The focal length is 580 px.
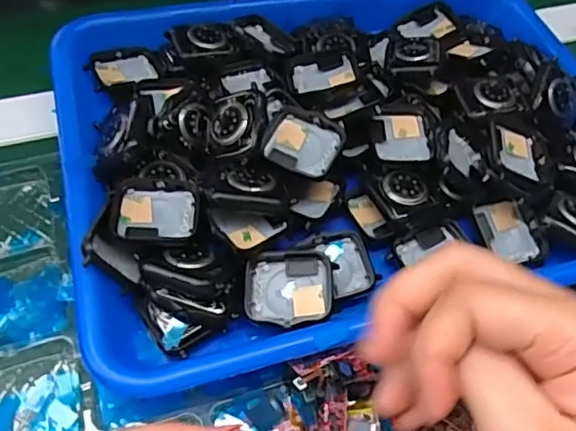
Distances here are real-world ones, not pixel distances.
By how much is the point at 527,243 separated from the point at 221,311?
17.3cm

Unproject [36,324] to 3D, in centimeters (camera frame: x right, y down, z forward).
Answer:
(-12.5, 5.5, 29.0)

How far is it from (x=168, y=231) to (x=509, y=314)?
0.17m

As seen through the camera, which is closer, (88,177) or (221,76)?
(88,177)

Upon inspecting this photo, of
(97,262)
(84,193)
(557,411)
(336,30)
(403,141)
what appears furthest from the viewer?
(336,30)

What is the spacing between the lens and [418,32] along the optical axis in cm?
42.0

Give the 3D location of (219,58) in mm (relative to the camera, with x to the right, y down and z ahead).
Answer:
(-42, -96, 353)

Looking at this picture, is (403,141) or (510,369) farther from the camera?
(403,141)

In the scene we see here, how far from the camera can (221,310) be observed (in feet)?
0.89

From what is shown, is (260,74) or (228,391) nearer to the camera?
(228,391)

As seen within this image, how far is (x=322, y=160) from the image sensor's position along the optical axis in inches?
12.28

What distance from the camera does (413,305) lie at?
197mm

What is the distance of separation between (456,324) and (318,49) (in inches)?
9.12

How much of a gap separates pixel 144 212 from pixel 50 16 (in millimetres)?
906

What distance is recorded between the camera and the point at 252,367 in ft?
0.83

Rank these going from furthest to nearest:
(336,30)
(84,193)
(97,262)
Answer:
(336,30), (84,193), (97,262)

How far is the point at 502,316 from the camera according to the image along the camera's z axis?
6.83 inches

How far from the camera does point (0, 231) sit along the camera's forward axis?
0.32 meters

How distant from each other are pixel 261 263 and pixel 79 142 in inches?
4.69

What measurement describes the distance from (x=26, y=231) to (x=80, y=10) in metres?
0.87

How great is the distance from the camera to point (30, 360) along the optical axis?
28.4 cm

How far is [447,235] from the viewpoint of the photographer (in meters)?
0.32

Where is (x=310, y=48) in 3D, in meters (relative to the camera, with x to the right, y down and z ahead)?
(0.014, -0.104, 0.364)
